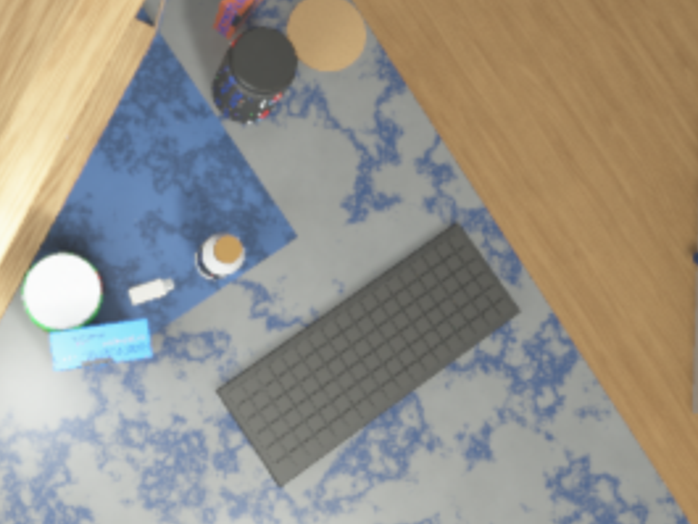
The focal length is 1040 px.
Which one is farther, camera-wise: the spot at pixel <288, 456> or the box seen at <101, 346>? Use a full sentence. As for the spot at pixel <288, 456> and the box seen at <101, 346>, the farther away is the spot at pixel <288, 456>.
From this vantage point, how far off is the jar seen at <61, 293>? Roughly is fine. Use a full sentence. From the lens, the jar seen at <61, 293> is about 1.1 meters away.
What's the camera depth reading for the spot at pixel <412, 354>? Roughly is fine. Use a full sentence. Seen from the camera, the spot at pixel <412, 354> lies at a depth of 1.3 meters.
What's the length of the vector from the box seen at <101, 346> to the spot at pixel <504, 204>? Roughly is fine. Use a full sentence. The straight-line distance between the box seen at <101, 346> and the spot at pixel <504, 204> is 1.3 meters.
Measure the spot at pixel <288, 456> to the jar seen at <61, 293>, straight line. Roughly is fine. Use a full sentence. The vector from the spot at pixel <288, 456> to the jar seen at <61, 293> has a length of 0.3 meters.
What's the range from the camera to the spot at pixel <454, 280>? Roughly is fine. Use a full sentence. From where the picture was taken, the spot at pixel <454, 280> is about 1.3 meters away.
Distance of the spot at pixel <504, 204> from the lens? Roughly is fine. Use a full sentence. From the viewpoint of this photo, the spot at pixel <504, 204> is 2.1 meters away.
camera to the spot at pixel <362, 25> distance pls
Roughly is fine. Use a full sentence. The spot at pixel <362, 25> appears at a camera distance of 1.3 meters.
